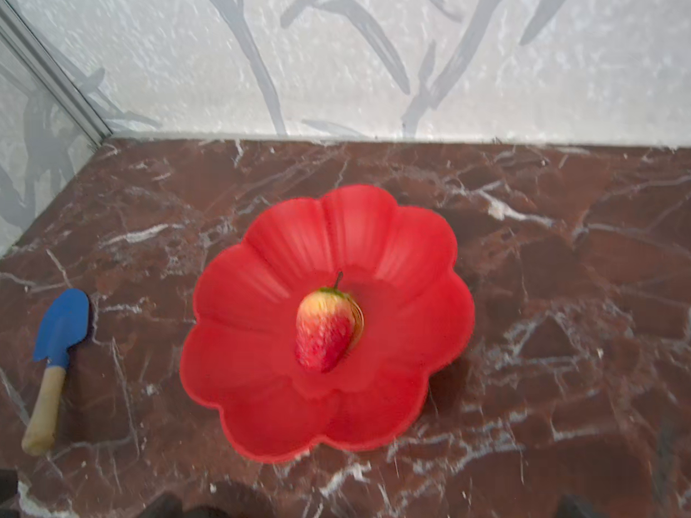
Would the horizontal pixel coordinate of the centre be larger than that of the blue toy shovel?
yes

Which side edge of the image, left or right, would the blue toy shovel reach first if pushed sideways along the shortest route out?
left

